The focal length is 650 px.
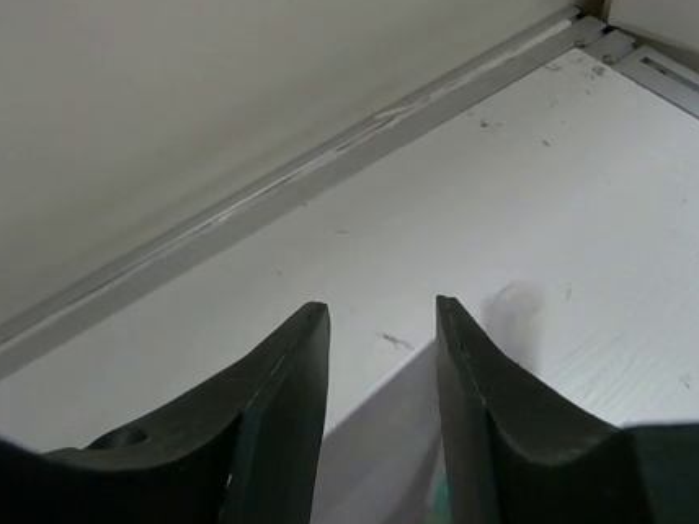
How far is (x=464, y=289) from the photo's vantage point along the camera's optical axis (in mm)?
361

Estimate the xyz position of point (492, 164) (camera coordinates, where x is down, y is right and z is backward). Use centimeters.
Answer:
(-6.4, 9.4, -41.7)

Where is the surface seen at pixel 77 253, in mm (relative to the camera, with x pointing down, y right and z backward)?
(-5, -162, -399)

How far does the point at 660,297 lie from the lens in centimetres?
33.8

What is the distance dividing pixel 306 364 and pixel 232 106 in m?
0.301

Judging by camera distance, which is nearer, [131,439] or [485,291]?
[131,439]

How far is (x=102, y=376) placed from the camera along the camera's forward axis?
0.364 metres

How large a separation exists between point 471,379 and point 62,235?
1.130ft

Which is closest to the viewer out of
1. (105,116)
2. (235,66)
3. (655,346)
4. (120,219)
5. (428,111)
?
(655,346)

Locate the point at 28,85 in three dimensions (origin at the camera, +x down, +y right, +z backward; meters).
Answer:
(-0.084, -0.152, -0.314)

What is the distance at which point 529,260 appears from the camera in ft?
1.203

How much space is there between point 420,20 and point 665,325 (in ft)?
0.819

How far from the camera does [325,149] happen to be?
44.9 centimetres

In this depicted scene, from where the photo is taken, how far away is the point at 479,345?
0.111 m

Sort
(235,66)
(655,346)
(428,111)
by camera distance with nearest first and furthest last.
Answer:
(655,346) → (235,66) → (428,111)

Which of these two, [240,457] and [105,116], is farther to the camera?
[105,116]

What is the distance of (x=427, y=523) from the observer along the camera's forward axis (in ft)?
0.960

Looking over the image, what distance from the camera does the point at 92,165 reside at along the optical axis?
364 millimetres

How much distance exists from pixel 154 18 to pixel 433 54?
0.682 feet

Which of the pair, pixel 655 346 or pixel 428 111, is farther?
pixel 428 111

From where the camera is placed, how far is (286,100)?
0.409m

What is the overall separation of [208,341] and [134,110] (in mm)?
132

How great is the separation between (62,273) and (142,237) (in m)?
0.050
